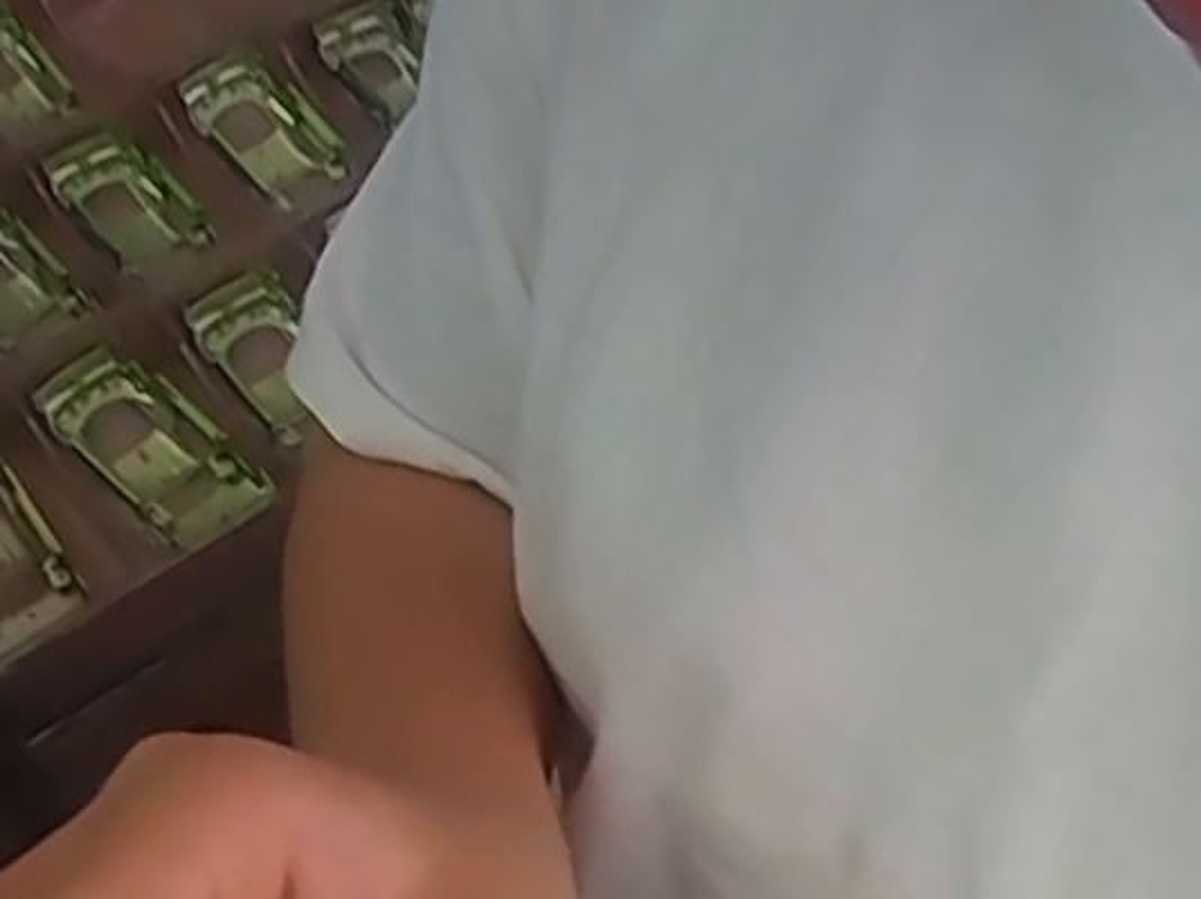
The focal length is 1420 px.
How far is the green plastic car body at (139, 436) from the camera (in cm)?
67.3
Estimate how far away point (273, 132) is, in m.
0.775
